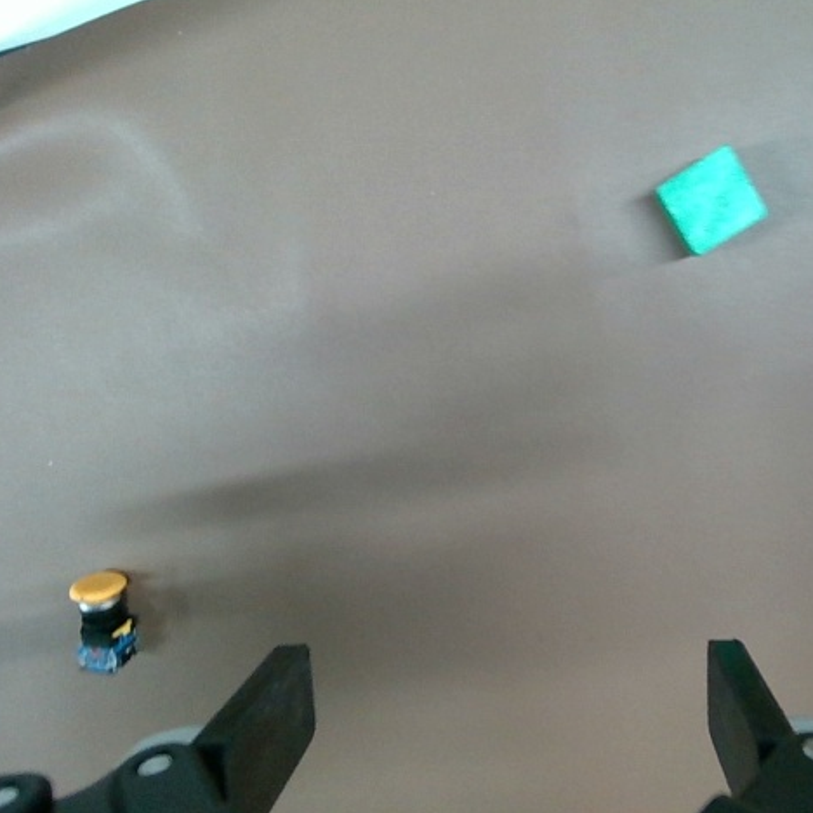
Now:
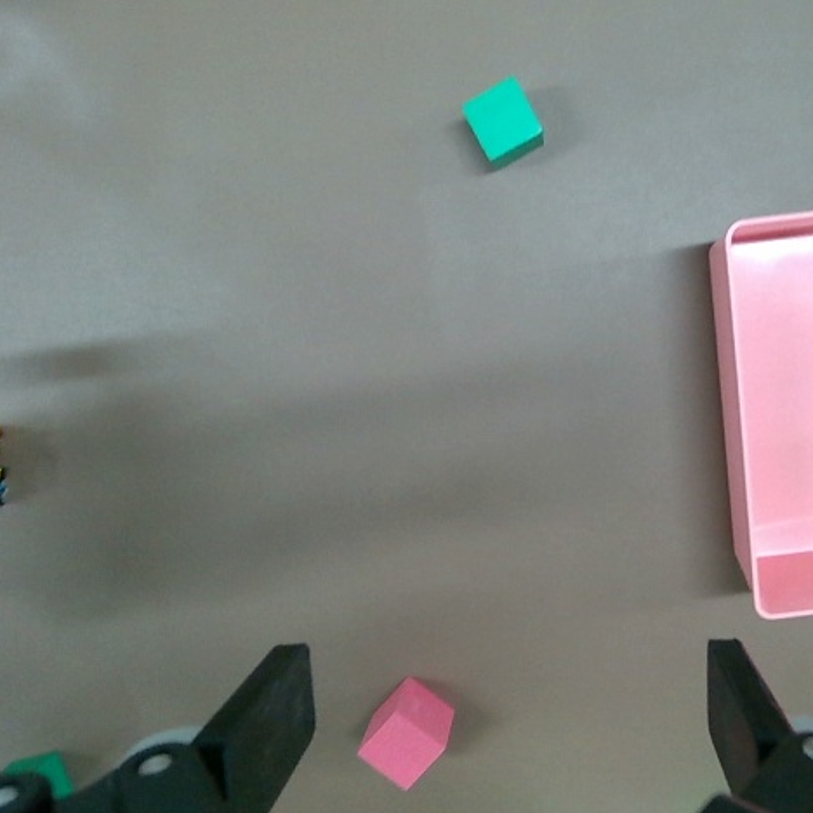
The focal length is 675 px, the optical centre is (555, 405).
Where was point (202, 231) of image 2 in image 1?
[331, 349]
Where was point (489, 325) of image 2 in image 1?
[684, 446]
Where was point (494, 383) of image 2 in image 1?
[690, 514]
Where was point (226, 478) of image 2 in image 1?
[374, 625]
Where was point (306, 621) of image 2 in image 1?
[470, 777]
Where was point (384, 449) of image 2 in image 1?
[557, 592]
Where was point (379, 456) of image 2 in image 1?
[551, 600]
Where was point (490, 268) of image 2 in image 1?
[685, 377]
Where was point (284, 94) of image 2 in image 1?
[421, 179]
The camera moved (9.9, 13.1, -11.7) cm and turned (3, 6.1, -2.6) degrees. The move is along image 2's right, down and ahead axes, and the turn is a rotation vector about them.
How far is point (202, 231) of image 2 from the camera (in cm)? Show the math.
Same point in image 1: (331, 349)
Lens distortion: small
Without the rotation = (331, 349) rotated by (-3, -6.1, 2.6) degrees = (251, 371)
Disparity in y = 371 − 231 = 140 px
Pixels from centre = 371 − 405 = -34 px
Depth = (focal length × move down − pixels from centre × move ahead) ÷ disparity = (675 × 13.1 − (-34) × (-11.7)) ÷ 140 = (8842.5 − 397.8) ÷ 140 = 8444.7 ÷ 140 = 60.3 cm
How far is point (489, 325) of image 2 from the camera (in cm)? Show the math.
Same point in image 1: (684, 446)
Lens distortion: small
Without the rotation = (684, 446) rotated by (-3, -6.1, 2.6) degrees = (608, 485)
Disparity in y = 485 − 325 = 160 px
Pixels from centre = 485 − 405 = 80 px
Depth = (focal length × move down − pixels from centre × move ahead) ÷ disparity = (675 × 13.1 − 80 × (-11.7)) ÷ 160 = (8842.5 − (-936)) ÷ 160 = 9778.5 ÷ 160 = 61.1 cm
